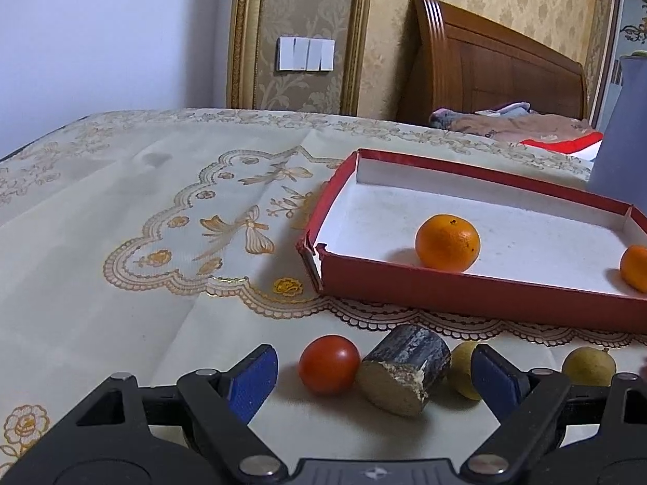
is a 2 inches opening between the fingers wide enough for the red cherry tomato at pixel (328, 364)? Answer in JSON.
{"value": true}
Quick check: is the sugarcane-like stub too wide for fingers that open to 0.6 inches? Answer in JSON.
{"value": true}
